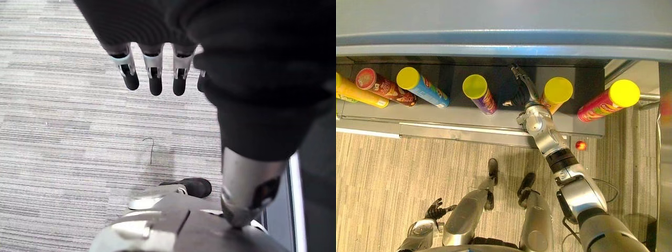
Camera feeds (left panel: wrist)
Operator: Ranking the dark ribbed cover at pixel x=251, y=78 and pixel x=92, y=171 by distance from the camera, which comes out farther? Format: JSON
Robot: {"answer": "pixel x=92, y=171"}
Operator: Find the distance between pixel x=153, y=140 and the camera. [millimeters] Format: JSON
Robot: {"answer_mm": 603}
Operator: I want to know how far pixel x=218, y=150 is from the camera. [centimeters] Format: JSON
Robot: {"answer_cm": 59.7}
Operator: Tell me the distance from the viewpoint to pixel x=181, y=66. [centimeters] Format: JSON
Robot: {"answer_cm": 14.7}
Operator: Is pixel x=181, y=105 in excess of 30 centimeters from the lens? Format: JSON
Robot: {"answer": true}
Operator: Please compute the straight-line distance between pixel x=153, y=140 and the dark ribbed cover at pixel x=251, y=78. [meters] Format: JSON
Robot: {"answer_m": 0.560}
